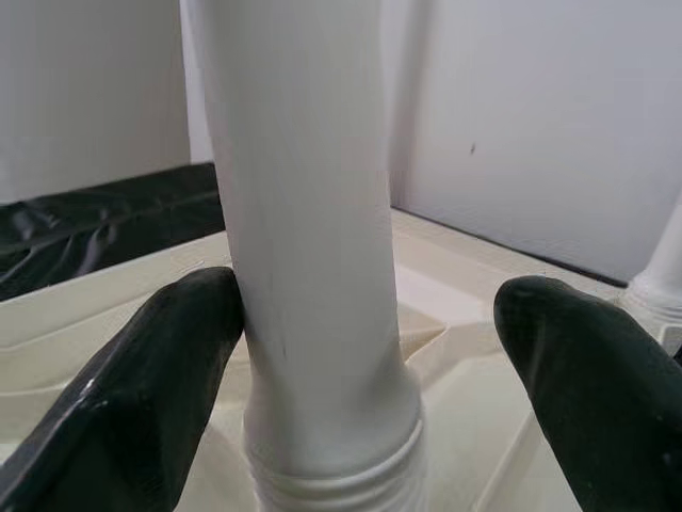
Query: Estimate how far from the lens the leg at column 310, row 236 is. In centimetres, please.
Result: Approx. 7.8 cm
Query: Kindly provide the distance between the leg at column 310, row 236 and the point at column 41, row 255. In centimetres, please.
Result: Approx. 38.9 cm
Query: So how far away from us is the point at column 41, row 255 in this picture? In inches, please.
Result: Approx. 14.7 in
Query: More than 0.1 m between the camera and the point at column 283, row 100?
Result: No
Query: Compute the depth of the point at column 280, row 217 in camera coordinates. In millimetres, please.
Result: Approx. 77 mm
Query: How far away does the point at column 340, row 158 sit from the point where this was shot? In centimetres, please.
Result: Approx. 7.6 cm
